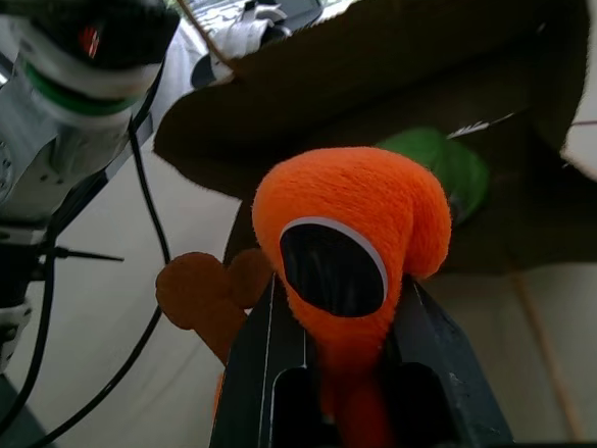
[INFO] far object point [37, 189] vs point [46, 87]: Point [37, 189]
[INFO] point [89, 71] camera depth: 17.6 centimetres
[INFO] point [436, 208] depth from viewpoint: 7.1 centimetres
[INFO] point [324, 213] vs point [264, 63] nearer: Point [324, 213]
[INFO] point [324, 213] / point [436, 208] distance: 2.2 centimetres
